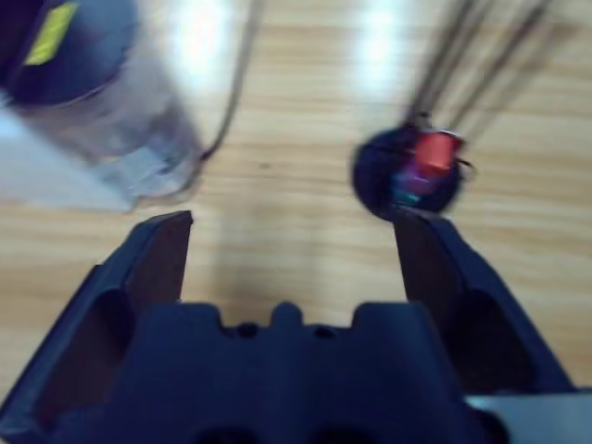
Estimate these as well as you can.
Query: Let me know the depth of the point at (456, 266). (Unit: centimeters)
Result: It's 8.3 cm away.
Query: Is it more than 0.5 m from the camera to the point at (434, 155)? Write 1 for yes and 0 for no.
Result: 0
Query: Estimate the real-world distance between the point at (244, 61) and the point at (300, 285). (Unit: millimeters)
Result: Close to 279 mm.
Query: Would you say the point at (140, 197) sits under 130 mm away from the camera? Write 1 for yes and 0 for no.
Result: 0
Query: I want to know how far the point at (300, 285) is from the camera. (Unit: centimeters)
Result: Estimated at 30.7 cm.
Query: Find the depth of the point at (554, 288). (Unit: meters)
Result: Close to 0.297 m.
